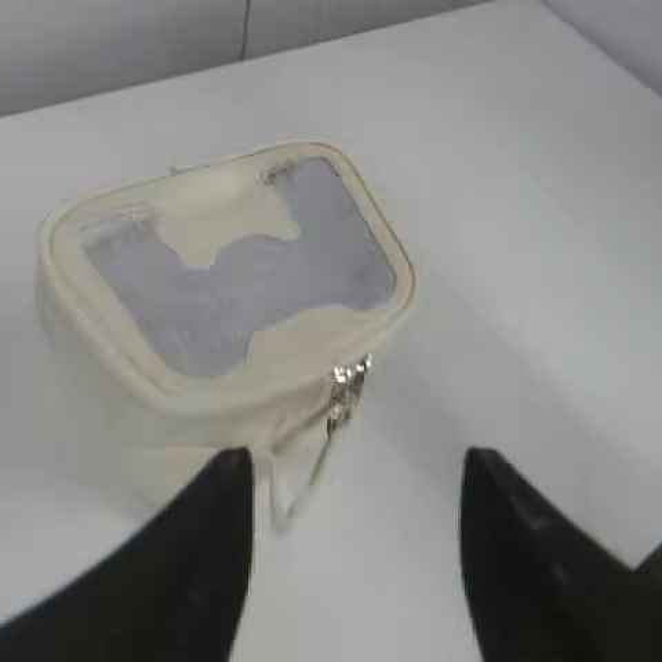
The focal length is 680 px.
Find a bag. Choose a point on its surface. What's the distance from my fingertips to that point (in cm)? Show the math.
Where the fingertips would meet: at (357, 508), depth ≈ 12.0 cm
Bag: at (224, 299), depth ≈ 32.8 cm
Ahead = object depth - fingertip depth = 32.8 - 12.0 = 20.8 cm
Right of the fingertips ≈ -6.0 cm
Down from the fingertips ≈ -4.0 cm
Total distance = √(ahead² + right² + down²) = √(20.8² + (-6.0)² + (-4.0)²) = 22.0 cm
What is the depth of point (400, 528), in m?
0.427
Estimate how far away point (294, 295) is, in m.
0.337
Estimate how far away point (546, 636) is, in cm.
7.5
